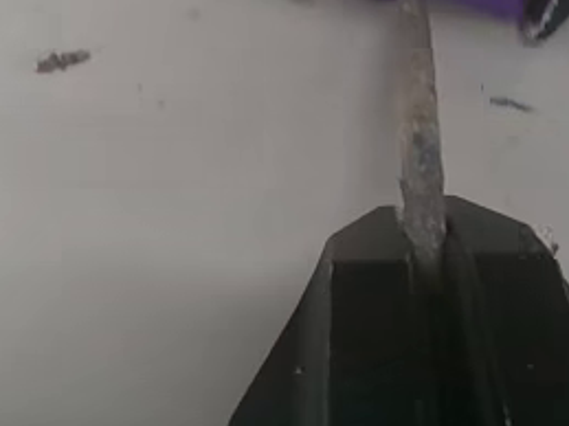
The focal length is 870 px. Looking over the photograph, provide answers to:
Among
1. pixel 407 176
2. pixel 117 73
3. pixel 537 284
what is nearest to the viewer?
pixel 537 284

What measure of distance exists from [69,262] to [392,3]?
55mm

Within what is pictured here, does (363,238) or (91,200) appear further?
(91,200)

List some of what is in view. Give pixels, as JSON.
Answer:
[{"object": "thin green lace", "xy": [416, 121]}]

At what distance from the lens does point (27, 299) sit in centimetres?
10.7

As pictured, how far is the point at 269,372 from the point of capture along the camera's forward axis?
0.234 ft

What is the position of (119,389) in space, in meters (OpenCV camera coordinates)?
(-0.019, 0.020, 0.103)

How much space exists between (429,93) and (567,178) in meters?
0.022

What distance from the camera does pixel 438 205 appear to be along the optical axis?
0.092 m

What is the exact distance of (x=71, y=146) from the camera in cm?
11.4

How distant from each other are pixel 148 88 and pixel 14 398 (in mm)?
42

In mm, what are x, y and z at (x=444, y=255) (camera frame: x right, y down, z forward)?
(16, 4, 85)

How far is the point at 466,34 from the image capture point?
0.385ft

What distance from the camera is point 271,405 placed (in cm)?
6.8

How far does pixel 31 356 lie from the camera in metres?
0.105

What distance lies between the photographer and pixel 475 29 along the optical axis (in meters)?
0.117

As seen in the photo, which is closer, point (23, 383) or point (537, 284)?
point (537, 284)

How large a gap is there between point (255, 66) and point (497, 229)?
4.5 cm
